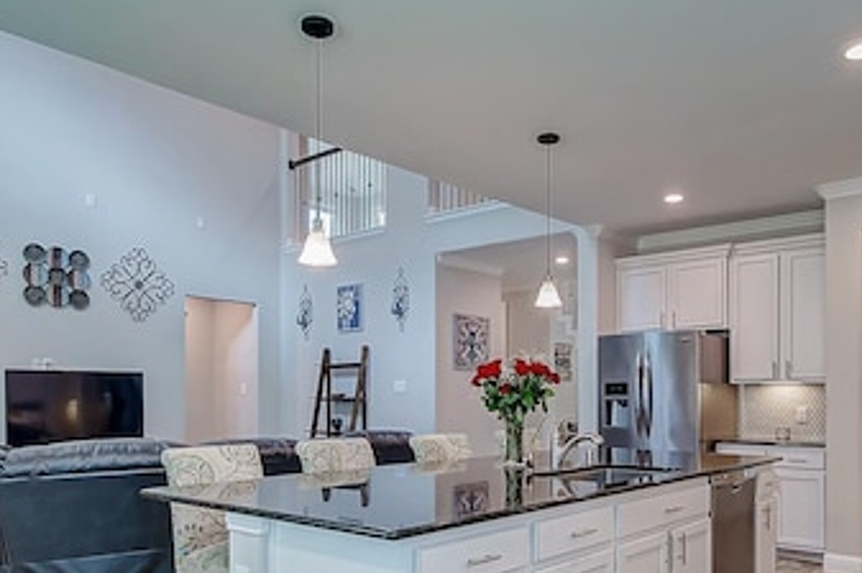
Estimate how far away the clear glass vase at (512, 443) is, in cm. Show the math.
Edges: (513, 418), (513, 466)
True size ~ 21.2 cm
Apparent size = 466 - 418 = 48 px
Focal length ~ 750 px
Depth = focal length * true size / apparent size = 750 * 21.2 / 48 = 331.2 cm
